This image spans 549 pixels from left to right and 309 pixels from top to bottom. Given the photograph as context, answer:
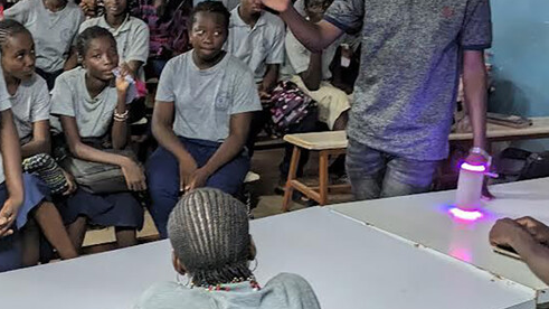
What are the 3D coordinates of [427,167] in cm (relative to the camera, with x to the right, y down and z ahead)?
(54, 5, 372)

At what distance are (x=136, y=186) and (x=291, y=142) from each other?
1.40 metres

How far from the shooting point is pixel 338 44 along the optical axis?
6.89 meters

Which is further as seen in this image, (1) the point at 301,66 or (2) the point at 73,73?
(1) the point at 301,66

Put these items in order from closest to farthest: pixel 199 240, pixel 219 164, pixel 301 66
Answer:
pixel 199 240 → pixel 219 164 → pixel 301 66

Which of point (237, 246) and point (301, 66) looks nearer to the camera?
point (237, 246)

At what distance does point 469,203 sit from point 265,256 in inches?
35.2

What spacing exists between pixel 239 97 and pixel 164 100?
13.5 inches

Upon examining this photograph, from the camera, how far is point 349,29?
12.5ft

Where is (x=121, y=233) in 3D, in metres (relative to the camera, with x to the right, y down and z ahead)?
(-0.68, 0.35, 4.39)

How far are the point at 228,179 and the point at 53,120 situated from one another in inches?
33.6

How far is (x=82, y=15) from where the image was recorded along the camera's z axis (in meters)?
6.27

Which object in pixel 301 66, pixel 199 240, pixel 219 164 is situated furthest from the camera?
pixel 301 66

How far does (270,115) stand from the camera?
623cm

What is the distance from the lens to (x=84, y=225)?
13.8 ft

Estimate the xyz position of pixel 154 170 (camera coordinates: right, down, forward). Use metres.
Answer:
(-0.54, 0.07, 4.44)

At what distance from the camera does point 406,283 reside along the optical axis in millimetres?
2811

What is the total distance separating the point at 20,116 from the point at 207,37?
878mm

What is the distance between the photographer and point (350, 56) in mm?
6854

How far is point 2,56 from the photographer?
13.1ft

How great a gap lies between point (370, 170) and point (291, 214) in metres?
0.55

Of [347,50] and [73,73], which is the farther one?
[347,50]

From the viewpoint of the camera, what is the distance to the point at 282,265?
112 inches
